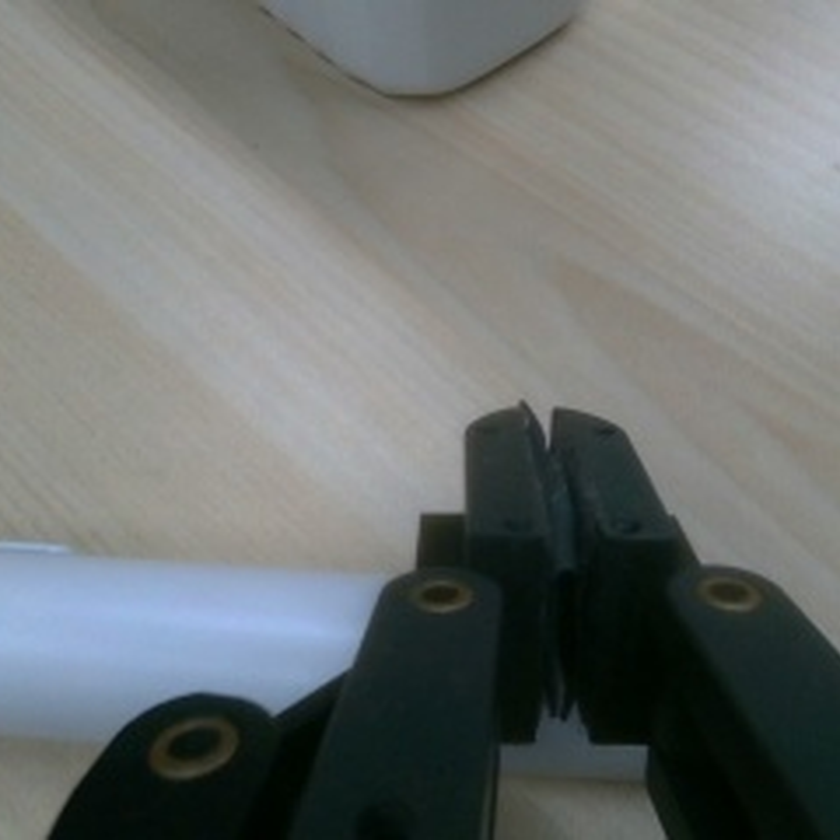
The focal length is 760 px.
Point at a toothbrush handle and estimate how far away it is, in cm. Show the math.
Position in the image: (43, 638)
Opposite edges: (47, 735), (58, 553)
Apparent size = √((58 - 47)² + (735 - 553)²) = 182 px
Actual size ≈ 2.1 cm
Distance = focal length · actual size / apparent size = 760 · 2.1 / 182 = 8.8 cm
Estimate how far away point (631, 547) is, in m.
0.07
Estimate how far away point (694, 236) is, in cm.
16.2
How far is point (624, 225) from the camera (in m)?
0.16
